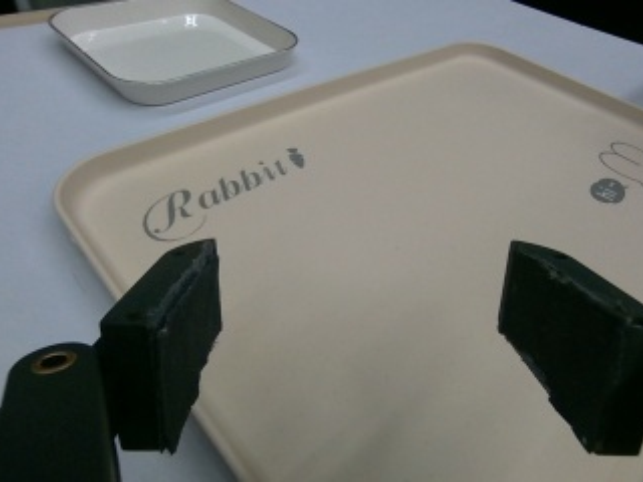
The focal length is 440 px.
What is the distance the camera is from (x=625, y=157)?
0.300 meters

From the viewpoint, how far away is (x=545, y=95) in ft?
1.181

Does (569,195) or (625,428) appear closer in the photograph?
(625,428)

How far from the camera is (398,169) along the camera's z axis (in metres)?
0.266

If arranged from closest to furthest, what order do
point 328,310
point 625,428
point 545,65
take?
point 625,428
point 328,310
point 545,65

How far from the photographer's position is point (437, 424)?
15.7 centimetres

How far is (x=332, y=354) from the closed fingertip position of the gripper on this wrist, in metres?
0.072

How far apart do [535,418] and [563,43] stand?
439mm

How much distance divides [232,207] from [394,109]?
156 mm

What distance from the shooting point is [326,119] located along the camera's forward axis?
0.299m

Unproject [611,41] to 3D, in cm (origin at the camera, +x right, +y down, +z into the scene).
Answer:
(32.0, -22.0, 47.5)

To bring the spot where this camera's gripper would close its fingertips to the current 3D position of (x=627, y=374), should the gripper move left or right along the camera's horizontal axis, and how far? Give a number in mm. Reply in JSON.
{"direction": "right", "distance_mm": 39}

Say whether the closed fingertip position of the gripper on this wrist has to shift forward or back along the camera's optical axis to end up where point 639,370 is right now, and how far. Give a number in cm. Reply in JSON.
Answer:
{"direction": "back", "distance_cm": 4.5}

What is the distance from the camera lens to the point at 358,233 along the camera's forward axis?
22.4 centimetres

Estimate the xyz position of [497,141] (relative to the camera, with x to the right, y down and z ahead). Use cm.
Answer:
(12.2, -6.9, 30.0)

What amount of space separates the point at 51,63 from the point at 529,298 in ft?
1.217

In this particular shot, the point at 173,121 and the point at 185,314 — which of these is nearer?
the point at 185,314

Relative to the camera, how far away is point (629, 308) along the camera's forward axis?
7.1 cm

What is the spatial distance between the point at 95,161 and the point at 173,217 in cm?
5.2

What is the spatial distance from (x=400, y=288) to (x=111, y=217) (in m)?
0.145

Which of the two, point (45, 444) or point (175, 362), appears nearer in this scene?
point (45, 444)

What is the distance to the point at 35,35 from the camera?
35.5 cm

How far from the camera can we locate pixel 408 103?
32.7cm

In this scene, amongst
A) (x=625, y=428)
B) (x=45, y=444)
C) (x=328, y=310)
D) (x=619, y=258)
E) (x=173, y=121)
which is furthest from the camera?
(x=173, y=121)

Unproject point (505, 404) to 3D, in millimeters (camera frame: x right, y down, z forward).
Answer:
(70, 62, 165)

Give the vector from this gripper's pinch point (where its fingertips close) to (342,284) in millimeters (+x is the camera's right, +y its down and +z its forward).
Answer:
(0, 12, 87)

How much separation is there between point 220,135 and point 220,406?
0.170 metres
